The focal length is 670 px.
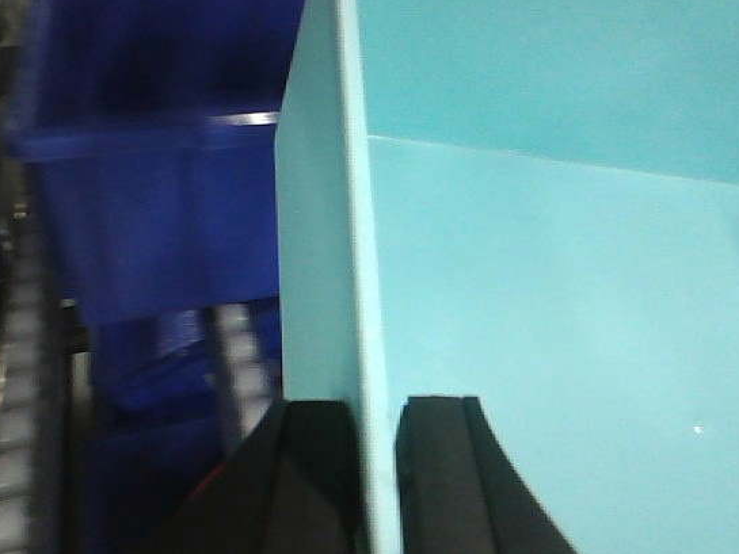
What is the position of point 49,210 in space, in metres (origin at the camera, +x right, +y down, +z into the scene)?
(-0.217, -0.045, 0.452)

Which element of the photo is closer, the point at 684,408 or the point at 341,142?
the point at 341,142

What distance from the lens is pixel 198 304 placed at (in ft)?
1.82

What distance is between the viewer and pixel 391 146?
239 mm

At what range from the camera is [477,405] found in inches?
4.28

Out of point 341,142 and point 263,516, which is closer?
point 263,516

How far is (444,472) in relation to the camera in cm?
9.3

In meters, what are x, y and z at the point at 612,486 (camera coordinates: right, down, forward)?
(0.069, 0.060, 0.195)

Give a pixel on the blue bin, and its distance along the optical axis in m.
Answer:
(582, 264), 0.256 m

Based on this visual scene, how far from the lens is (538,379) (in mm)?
215

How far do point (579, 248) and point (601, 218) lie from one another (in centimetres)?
2.0

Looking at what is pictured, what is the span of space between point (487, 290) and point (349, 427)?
0.13 meters

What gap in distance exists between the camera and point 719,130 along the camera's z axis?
28.6 centimetres

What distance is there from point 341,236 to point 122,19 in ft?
2.33

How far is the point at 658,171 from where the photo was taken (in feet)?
0.96

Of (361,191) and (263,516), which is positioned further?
(361,191)

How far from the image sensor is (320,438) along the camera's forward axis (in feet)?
0.34
